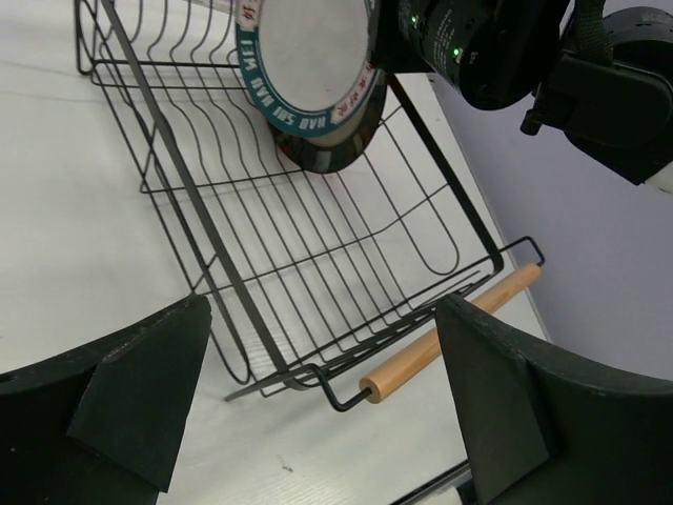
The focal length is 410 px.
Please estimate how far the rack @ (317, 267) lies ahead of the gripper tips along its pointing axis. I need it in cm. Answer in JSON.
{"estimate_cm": 23}
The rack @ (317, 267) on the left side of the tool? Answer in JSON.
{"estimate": true}
